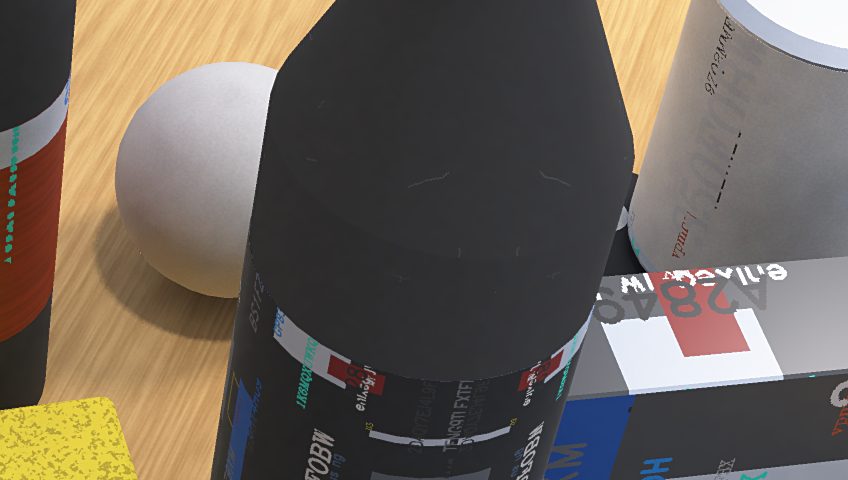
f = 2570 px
> What's the difference between how far the spot at pixel (x=756, y=161) is and how far the spot at pixel (x=529, y=201) is from the camera? (Unit: mm)
218 mm
> Distance from the spot at pixel (x=77, y=272) to the spot at pixel (x=471, y=267)? (Unit: mm)
261 mm
> At what distance from the camera does the spot at pixel (x=387, y=292) appear? (Unit: mm)
509 mm
> depth of the spot at pixel (x=321, y=407)
(Unit: mm)
538 mm
> How far does the spot at pixel (x=77, y=272) lie from the point of view of this shot? (Unit: mm)
739 mm
